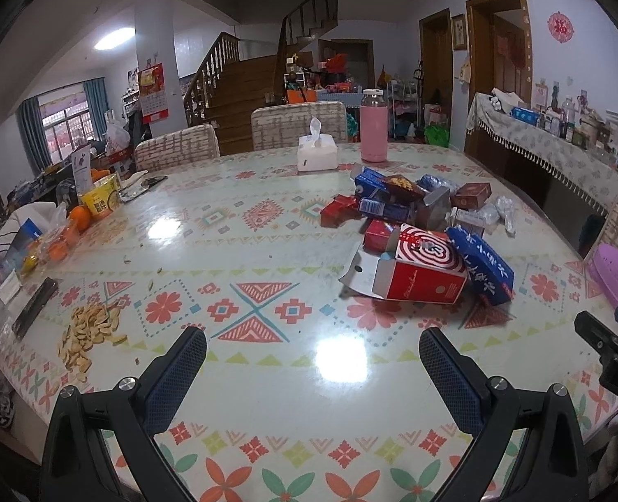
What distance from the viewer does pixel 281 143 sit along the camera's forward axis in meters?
1.035

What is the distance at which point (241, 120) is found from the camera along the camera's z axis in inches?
131.79

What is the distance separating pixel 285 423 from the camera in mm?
164

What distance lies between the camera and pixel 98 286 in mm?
313

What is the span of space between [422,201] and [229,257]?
0.902 feet

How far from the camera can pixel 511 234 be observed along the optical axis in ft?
1.056

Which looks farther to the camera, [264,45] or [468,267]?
[264,45]

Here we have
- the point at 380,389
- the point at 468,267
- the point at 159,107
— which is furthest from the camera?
the point at 159,107

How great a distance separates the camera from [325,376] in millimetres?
195

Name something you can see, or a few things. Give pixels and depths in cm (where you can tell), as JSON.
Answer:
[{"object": "round ceiling lamp", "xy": [114, 38]}, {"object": "shiny table", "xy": [274, 245], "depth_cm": 35.1}]

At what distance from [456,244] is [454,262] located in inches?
0.92

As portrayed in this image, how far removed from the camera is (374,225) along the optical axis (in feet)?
1.067

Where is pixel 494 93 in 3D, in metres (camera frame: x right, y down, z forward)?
(1.346, -1.163, 1.194)

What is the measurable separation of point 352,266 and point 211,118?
3945mm

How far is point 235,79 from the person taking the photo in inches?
133.51

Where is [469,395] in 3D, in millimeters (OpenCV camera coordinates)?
(52, 47, 60)

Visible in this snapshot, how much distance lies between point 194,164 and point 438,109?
3.622 m

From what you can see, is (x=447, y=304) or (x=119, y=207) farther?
(x=119, y=207)
